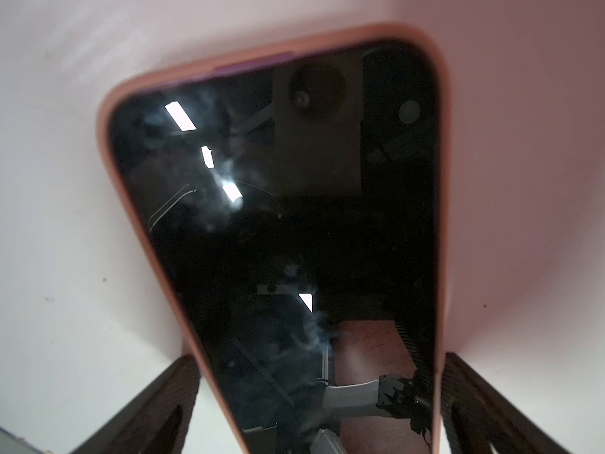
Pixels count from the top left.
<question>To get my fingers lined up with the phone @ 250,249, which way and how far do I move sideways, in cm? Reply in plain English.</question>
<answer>The horizontal offset in the image from the tool tip to the phone @ 250,249 is 1.9 cm to the left.</answer>
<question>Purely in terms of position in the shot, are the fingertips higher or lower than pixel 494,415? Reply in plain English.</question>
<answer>The fingertips are higher in the shot.</answer>
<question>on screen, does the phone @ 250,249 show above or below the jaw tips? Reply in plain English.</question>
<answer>The phone @ 250,249 appears above the jaw tips in the image.</answer>
